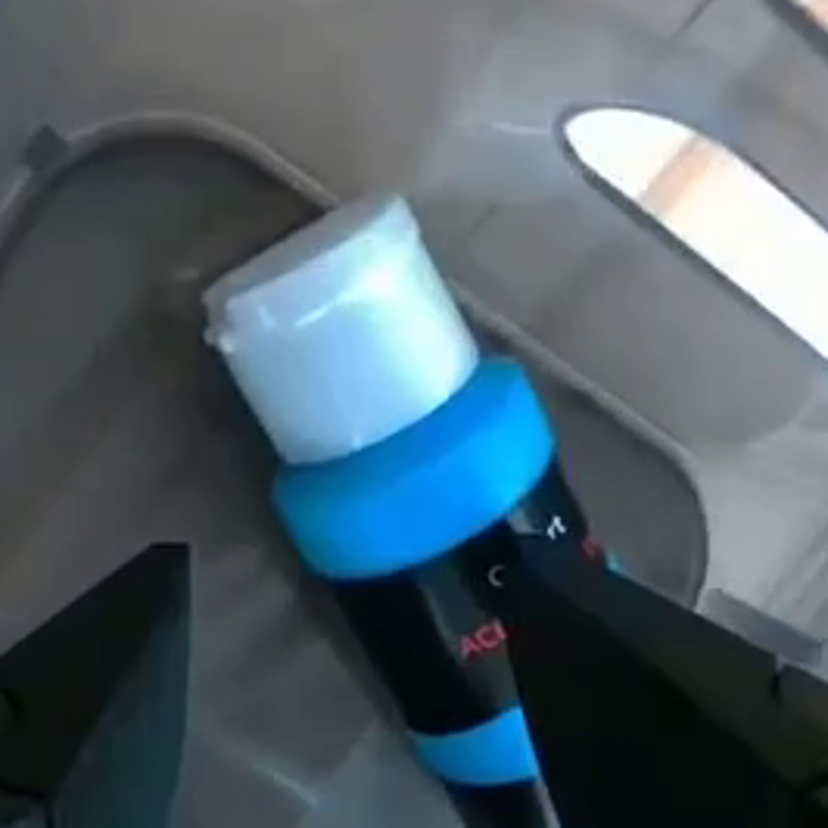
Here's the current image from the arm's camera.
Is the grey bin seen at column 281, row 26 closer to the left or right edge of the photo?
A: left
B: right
A
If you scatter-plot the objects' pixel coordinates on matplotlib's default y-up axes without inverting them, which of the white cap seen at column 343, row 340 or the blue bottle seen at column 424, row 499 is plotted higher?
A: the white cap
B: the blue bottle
B
